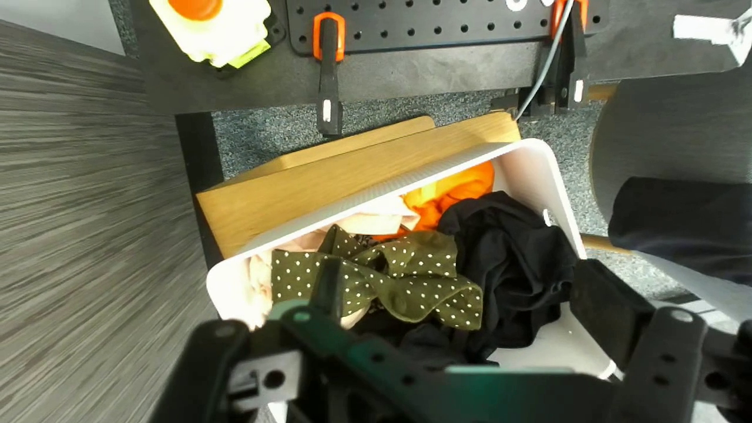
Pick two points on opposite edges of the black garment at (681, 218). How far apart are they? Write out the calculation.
True size ≈ 11.4 cm
Edge pixels: (679, 264), (684, 181)
Size in the image = √((684 - 679)² + (264 - 181)²) = 83 px
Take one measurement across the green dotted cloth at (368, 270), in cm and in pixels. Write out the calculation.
True size ≈ 22.7 cm
Edge pixels: (272, 259), (474, 283)
Size in the image = √((474 - 272)² + (283 - 259)²) = 203 px
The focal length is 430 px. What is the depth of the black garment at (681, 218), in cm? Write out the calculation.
Depth = focal length · true size / size in the image = 430 · 11.4 / 83 = 59.1 cm
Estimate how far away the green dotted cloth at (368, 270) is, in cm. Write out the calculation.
Depth = focal length · true size / size in the image = 430 · 22.7 / 203 = 48.1 cm
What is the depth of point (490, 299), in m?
0.517
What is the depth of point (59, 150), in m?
0.569
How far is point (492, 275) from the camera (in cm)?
50.9
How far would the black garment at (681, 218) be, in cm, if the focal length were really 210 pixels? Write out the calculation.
Depth = focal length · true size / size in the image = 210 · 11.4 / 83 = 28.8 cm
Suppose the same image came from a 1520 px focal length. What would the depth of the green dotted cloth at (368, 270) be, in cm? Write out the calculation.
Depth = focal length · true size / size in the image = 1520 · 22.7 / 203 = 170.0 cm
